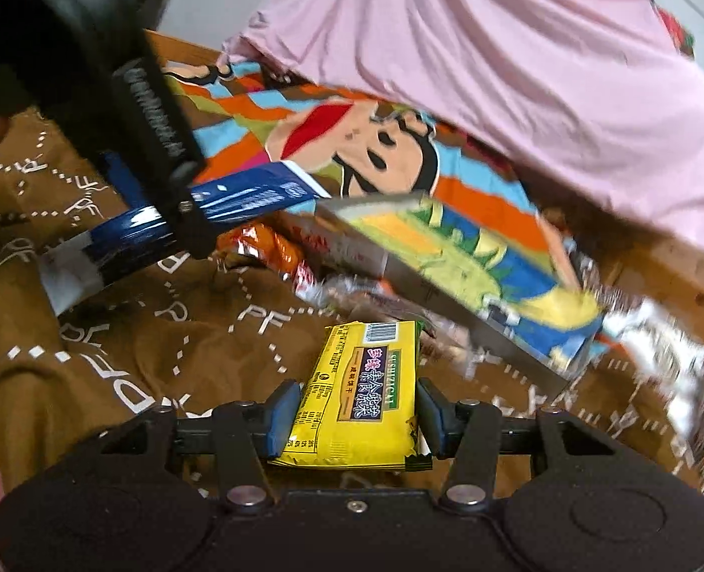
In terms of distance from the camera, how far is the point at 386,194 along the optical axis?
549 millimetres

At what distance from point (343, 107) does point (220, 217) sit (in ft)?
1.881

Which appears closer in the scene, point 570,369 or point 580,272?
point 570,369

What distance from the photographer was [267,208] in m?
0.195

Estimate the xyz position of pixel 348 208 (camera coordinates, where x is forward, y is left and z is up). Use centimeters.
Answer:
(49.7, 0.4, 10.4)

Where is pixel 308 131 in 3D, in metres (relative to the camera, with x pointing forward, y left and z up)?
(0.595, 0.073, 0.261)

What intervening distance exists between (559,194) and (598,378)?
562 millimetres

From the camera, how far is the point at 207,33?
108.0 centimetres

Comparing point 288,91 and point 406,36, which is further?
point 406,36

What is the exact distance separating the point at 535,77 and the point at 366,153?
0.435 m

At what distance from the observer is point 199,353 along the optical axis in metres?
0.185

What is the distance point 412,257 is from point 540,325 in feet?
0.596

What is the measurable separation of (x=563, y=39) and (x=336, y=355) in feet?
2.968

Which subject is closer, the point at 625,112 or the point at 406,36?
the point at 625,112

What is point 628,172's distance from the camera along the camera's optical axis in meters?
0.595

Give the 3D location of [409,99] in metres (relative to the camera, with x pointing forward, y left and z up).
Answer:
(0.752, -0.124, 0.412)

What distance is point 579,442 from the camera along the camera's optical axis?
7.1 centimetres

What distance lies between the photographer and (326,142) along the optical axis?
0.596 meters

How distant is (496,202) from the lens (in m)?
0.618

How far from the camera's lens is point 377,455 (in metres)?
0.110

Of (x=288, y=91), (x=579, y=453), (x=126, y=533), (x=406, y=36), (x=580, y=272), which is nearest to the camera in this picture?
(x=126, y=533)

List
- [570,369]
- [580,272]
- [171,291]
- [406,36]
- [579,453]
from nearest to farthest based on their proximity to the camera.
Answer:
1. [579,453]
2. [171,291]
3. [570,369]
4. [580,272]
5. [406,36]

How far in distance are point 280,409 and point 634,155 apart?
2.701 feet
